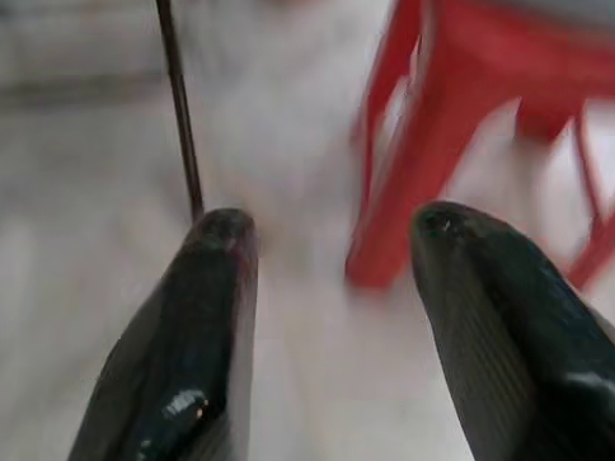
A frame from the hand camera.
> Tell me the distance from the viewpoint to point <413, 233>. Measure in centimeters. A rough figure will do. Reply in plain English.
Point <413, 233> sits 10 cm from the camera.
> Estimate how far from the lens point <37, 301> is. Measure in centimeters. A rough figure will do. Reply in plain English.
Along the camera's viewing axis, point <37, 301> is 76 cm out.
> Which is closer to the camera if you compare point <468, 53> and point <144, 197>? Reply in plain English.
Of point <468, 53> and point <144, 197>, the camera is closer to point <468, 53>.
